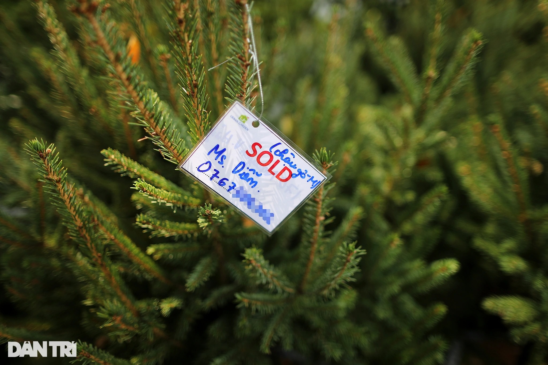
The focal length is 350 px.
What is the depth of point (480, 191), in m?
0.40
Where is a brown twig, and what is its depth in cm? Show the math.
Position in the image: (81, 227)
Endpoints: (40, 152), (133, 314)
Span in pixels = √((133 - 40)² + (314 - 152)²) = 187 px
True span ≈ 14.5 cm
Depth = focal length × true span / span in pixels = 350 × 14.5 / 187 = 27.1 cm
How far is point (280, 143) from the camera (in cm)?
27.1
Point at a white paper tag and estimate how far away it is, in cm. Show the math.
Position in the image: (254, 167)
Endpoints: (202, 138), (305, 199)
Span in pixels = √((305 - 202)² + (199 - 138)²) = 120 px
True span ≈ 9.3 cm
Depth = focal length × true span / span in pixels = 350 × 9.3 / 120 = 27.1 cm
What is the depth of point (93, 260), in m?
0.28
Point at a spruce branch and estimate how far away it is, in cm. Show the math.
Position in the image: (75, 213)
Endpoints: (34, 139), (134, 315)
Span in pixels = √((134 - 34)² + (315 - 139)²) = 202 px
True span ≈ 15.5 cm
Depth = focal length × true span / span in pixels = 350 × 15.5 / 202 = 26.9 cm
